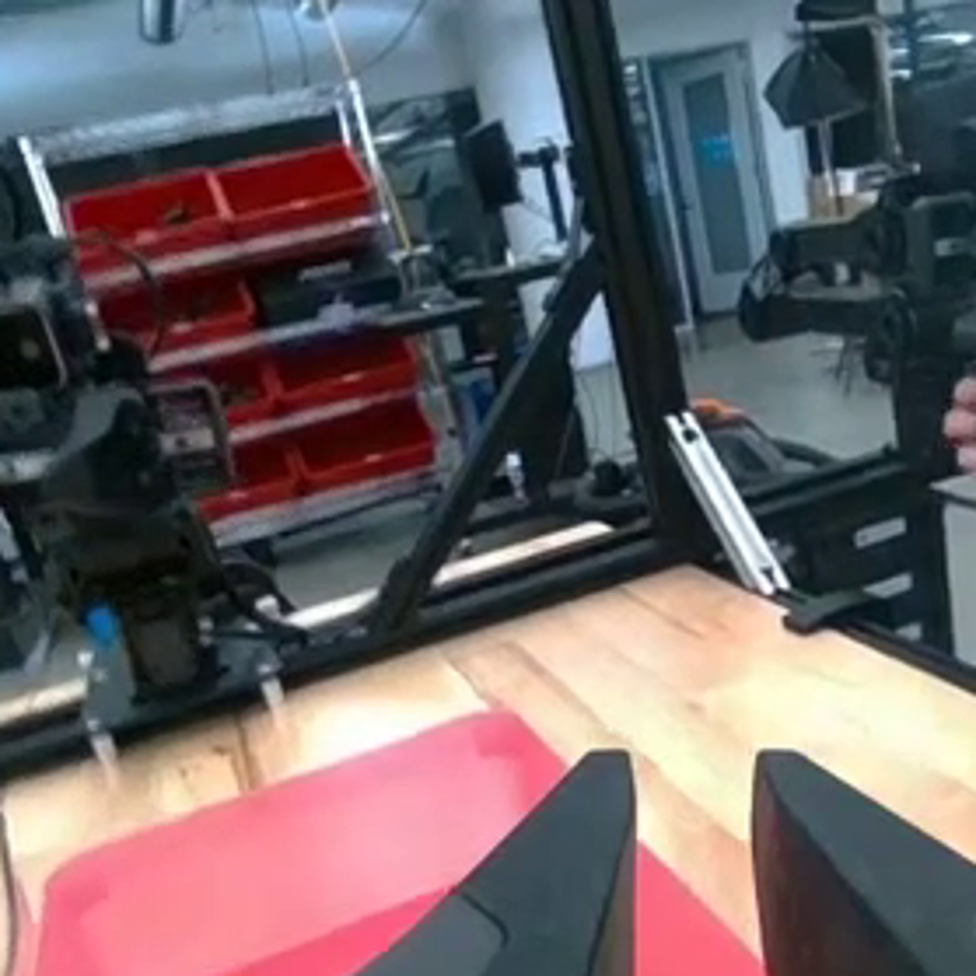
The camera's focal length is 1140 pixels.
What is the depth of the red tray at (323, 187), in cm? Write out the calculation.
Real size ≈ 48.1 cm
Edge pixels: (225, 203), (366, 178)
Size in pixels = √((366 - 225)² + (203 - 178)²) = 143 px
Depth = focal length × real size / size in pixels = 1140 × 48.1 / 143 = 383.5 cm
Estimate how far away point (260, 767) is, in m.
0.653
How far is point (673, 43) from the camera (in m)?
4.256
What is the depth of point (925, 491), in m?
0.913
